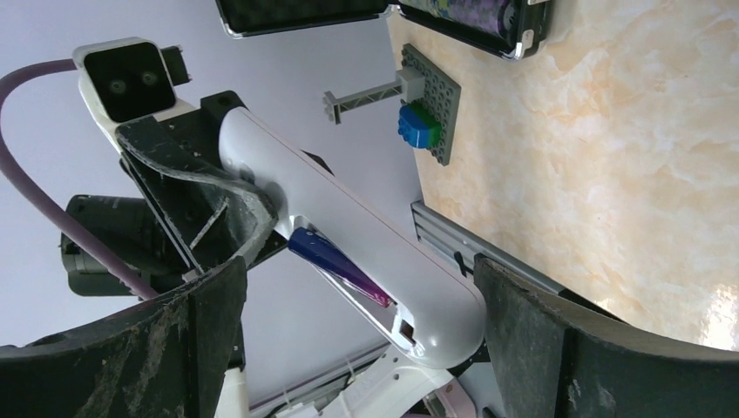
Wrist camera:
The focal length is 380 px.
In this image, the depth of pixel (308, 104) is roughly 61.1 cm.
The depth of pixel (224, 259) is 19.7 cm.
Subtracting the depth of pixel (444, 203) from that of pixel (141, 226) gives -34.5 cm.
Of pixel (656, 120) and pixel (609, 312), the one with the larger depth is pixel (609, 312).
